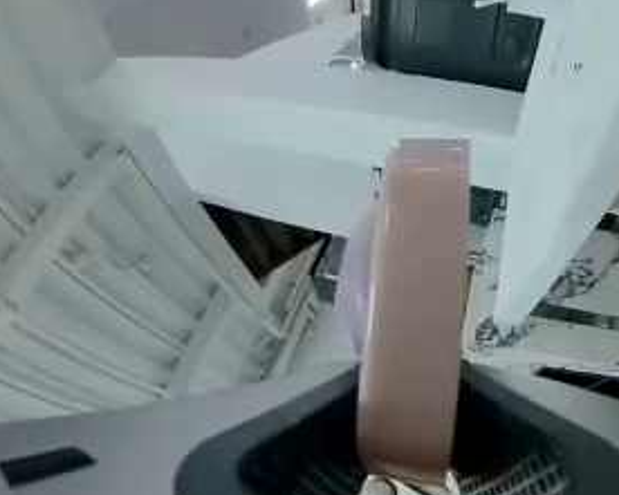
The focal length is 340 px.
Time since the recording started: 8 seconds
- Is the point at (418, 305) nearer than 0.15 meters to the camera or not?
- Yep.
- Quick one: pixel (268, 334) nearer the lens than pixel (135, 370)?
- Nope.
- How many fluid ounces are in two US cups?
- There are 16 US fluid ounces in two US cups.
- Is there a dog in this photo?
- No, there isn't.
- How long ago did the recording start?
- The recording started 8 seconds ago.
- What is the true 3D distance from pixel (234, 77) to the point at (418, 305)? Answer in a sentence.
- I get 1.29 meters.
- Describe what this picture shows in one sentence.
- A tilted, close-up view from a gripper shows a pinkish-brown block-shaped object in front of white surfaces, with white slatted panels on the left and a dark container near the top.
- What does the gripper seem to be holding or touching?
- It seems to be holding a long, pinkish-brown block-shaped object.
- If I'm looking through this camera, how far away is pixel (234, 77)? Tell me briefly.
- 1.17 meters from the camera.
